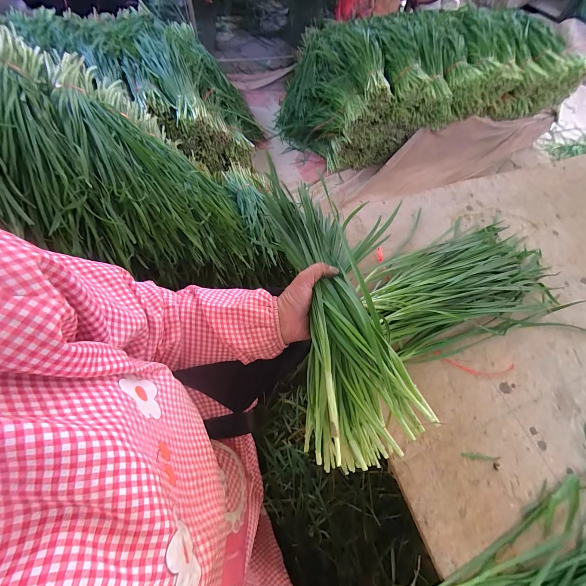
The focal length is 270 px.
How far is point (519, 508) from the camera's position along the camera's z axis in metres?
0.35

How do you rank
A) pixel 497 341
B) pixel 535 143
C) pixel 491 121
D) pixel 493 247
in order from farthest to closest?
1. pixel 535 143
2. pixel 491 121
3. pixel 493 247
4. pixel 497 341

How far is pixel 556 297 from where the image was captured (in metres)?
0.51

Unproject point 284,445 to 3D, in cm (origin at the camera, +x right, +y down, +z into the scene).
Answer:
(-2.0, 35.2, 62.2)

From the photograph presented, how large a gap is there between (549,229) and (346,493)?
0.72m

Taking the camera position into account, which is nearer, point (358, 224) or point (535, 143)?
point (358, 224)

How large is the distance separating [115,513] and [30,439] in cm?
6.1

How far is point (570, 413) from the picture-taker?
0.41 metres

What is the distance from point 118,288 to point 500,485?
0.53 metres

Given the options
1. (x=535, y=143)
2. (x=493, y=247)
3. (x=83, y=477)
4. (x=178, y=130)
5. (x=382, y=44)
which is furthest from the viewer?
(x=535, y=143)

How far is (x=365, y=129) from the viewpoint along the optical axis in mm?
1052

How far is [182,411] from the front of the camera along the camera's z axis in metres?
0.27

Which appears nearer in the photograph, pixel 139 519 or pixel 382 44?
pixel 139 519

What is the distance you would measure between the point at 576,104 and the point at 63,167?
8.089 ft

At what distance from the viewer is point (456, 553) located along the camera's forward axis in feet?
1.06

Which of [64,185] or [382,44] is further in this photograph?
[382,44]

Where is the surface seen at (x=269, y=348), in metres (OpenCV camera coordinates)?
(-0.029, 0.069, 0.335)

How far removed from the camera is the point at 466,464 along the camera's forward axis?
1.207ft

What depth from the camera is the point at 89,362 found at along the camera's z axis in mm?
180

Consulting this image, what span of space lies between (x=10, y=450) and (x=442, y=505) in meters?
0.44

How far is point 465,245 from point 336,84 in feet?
2.95

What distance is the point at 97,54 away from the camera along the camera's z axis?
2.953ft

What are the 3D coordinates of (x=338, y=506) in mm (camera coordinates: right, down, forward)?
(93, 435, 551)
